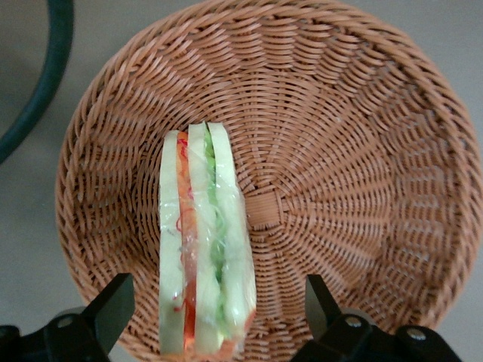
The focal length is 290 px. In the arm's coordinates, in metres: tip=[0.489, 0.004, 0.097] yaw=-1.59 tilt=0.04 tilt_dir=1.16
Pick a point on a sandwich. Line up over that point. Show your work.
Sandwich: at (203, 249)
Going straight down, the gripper lands at: (221, 278)
Error right in the picture ≈ -0.009 m
Error up in the picture ≈ 0.017 m
Picture right, in the arm's axes = (cos(yaw), sin(yaw)) = (cos(-1.59), sin(-1.59)) = (-0.019, -1.000)
Picture up, in the arm's axes = (-sin(yaw), cos(yaw)) = (1.000, -0.019)
Move = error right × picture right + error up × picture up = -0.009 × (-0.019, -1.000) + 0.017 × (1.000, -0.019) = (0.017, 0.009) m
Target = tip + move = (0.489, 0.004) + (0.017, 0.009) = (0.506, 0.013) m
Distance to move = √(0.017² + 0.009²) = 0.019 m
Lined up before the move (within 0.02 m)? 0.019 < 0.02, so yes
